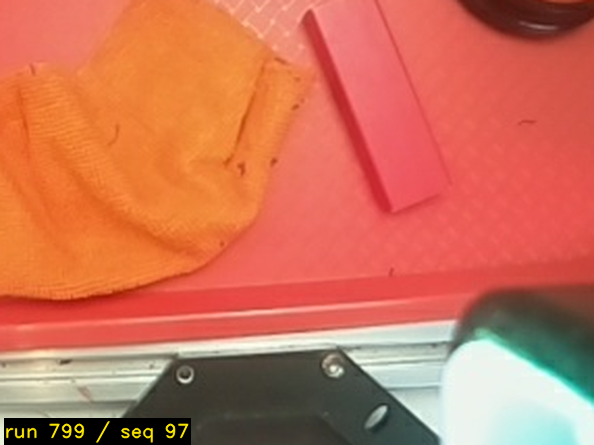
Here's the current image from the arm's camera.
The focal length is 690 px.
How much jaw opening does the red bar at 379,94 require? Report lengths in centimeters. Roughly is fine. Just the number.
3

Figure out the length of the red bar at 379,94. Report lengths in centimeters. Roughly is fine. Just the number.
9

